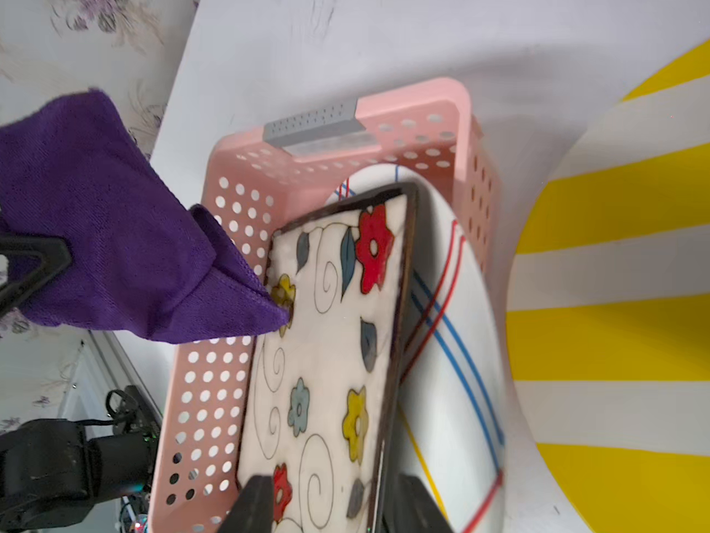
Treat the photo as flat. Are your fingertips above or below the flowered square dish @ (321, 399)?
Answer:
The fingertips appear below the flowered square dish @ (321, 399) in the photo.
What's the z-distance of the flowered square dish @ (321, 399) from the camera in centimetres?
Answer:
Around 22.0 cm.
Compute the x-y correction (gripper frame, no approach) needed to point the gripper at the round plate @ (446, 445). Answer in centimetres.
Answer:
Move 4.6 cm right and 3.1 cm down.
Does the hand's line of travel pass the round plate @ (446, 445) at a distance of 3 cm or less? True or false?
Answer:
False
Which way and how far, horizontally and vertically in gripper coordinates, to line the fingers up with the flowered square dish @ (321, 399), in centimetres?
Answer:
It's 0.5 cm left and 6.7 cm down.
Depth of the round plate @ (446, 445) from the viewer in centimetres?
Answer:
Estimated at 14.7 cm.
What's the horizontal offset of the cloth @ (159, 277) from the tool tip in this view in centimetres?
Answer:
Roughly 11.0 cm left.
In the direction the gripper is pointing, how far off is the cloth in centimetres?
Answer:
Something like 15.3 cm.
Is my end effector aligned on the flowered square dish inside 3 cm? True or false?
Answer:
False
